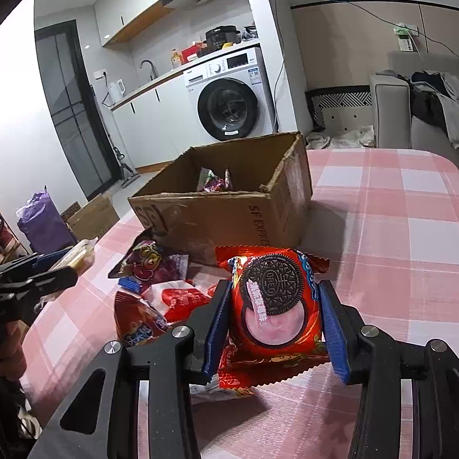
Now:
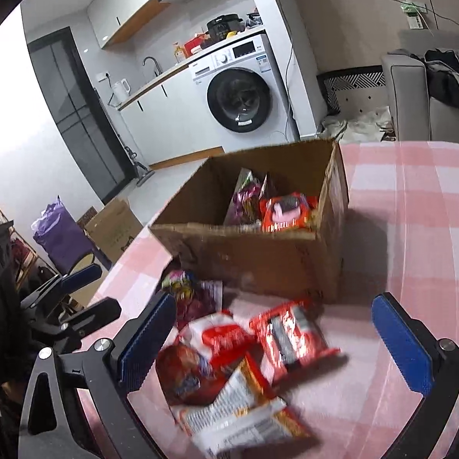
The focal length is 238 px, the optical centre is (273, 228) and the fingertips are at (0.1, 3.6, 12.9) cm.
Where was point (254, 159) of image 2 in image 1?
[228, 150]
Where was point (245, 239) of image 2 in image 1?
[207, 200]
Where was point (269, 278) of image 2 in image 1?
[228, 243]
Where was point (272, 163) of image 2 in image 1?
[244, 153]
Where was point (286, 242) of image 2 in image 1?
[241, 201]
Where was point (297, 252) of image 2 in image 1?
[250, 214]
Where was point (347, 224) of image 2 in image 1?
[308, 212]
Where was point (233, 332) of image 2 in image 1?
[192, 293]
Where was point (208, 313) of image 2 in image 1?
[172, 280]
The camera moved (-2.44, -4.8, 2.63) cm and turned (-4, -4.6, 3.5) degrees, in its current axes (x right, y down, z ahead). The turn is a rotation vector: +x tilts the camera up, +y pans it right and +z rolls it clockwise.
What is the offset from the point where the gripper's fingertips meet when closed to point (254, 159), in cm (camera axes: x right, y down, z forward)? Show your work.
In image 1: (228, 150)
Lens distortion: too large to triangulate
Depth by eye ~ 34.9 cm
Right of the camera ~ -2.9 cm
Down from the camera ~ -10.4 cm
From the fingertips = (right, down, depth) - fingertips = (-2.9, -10.4, 34.9) - (0.1, 3.6, 12.9) = (-3.0, -14.0, 22.0) cm
Would the fingertips close on that exact spot? no
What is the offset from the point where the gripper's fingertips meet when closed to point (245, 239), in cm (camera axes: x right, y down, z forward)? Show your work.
In image 1: (207, 200)
Lens distortion: small
Corrected for the turn = (207, 200) rotated by (4, 4.6, -3.5) degrees = (225, 187)
Disparity in y = 187 - 239 = -52 px
Pixels from centre = 187 - 228 = -41 px
Depth = (focal length * move down - pixels from centre * move ahead) / disparity = (238 * (-4.8) - (-41) * 2.63) / (-52) = (-1142.4 - (-107.83)) / (-52) = -1034.57 / (-52) = 19.9 cm
Right of the camera = (x - centre x) * depth / focal length = (245 - 273) * 19.9 / 238 = -2.3 cm
Down from the camera = (y - centre y) * depth / focal length = (239 - 228) * 19.9 / 238 = 0.9 cm
From the fingertips = (right, down, depth) - fingertips = (-2.3, 0.9, 19.9) - (0.1, 3.6, 12.9) = (-2.4, -2.7, 7.0) cm
Would the fingertips close on that exact spot? no
